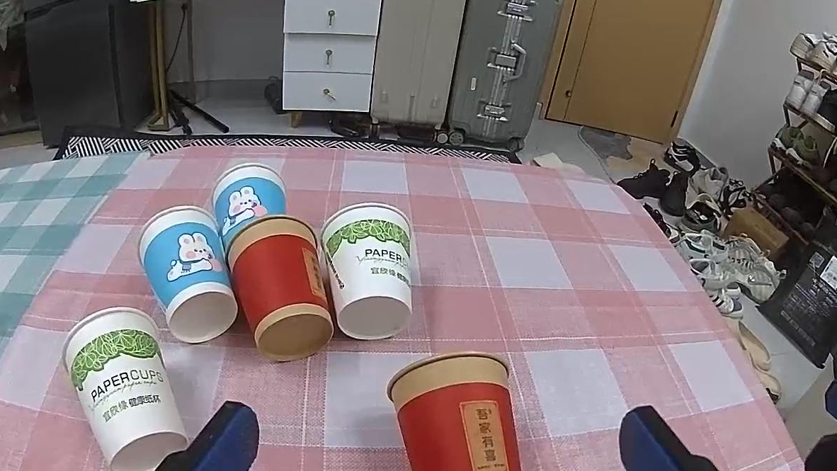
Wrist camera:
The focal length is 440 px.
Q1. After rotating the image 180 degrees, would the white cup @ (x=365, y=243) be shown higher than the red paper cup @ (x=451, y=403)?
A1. No

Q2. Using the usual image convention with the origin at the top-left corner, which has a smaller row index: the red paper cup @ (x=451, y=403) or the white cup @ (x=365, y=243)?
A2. The white cup

